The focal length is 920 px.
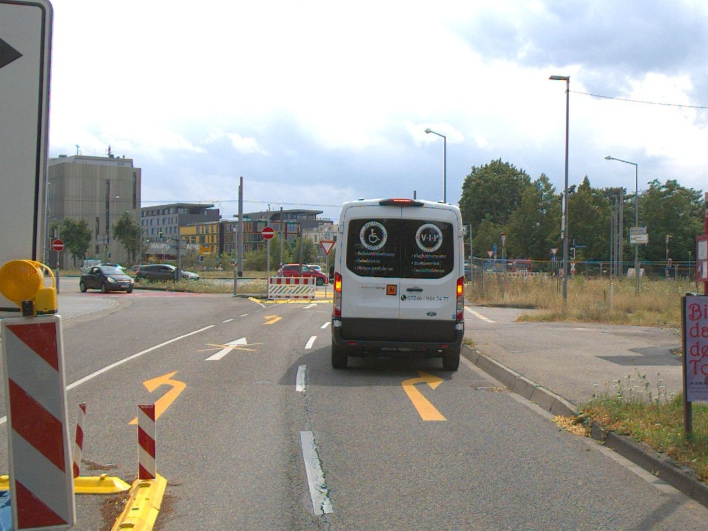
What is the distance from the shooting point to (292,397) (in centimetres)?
1109

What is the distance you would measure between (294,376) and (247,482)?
664 cm

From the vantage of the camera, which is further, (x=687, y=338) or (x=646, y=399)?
(x=646, y=399)

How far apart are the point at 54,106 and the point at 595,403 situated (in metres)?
6.28

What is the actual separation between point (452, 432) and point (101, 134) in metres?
5.04

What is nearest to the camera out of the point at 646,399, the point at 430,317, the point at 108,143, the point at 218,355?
the point at 108,143

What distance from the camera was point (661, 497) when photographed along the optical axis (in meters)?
6.48

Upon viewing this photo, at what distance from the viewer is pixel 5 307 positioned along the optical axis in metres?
4.87

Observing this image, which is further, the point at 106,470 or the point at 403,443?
the point at 403,443

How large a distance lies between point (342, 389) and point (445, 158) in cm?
4786

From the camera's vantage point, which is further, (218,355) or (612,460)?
(218,355)

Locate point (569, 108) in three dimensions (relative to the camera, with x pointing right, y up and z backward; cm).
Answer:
(662, 460, -2779)

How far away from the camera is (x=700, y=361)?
7.42 metres

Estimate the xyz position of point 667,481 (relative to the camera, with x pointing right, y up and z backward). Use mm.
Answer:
(2370, -1565, -6803)

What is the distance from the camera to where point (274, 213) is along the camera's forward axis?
1761 inches

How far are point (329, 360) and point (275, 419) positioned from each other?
592 centimetres

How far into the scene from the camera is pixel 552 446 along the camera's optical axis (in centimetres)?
816

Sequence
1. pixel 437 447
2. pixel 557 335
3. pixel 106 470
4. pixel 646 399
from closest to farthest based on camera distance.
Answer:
pixel 106 470 < pixel 437 447 < pixel 646 399 < pixel 557 335

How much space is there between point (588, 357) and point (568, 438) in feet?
20.9

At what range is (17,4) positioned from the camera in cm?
516

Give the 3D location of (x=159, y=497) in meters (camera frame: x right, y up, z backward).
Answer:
(-1.33, -1.51, -6.41)

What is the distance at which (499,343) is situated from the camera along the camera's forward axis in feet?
55.9

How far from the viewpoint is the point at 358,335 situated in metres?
13.0
